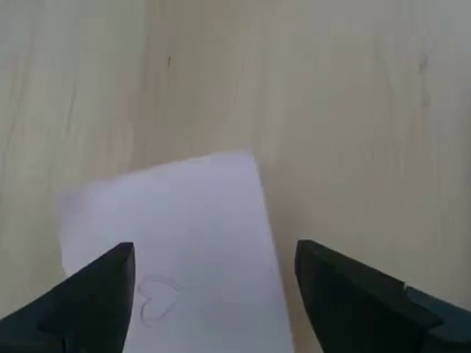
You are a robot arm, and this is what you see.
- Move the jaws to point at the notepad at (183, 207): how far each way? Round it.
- 1 centimeter left, 1 centimeter up
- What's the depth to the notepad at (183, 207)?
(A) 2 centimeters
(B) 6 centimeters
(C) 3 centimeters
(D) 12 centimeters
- (D) 12 centimeters
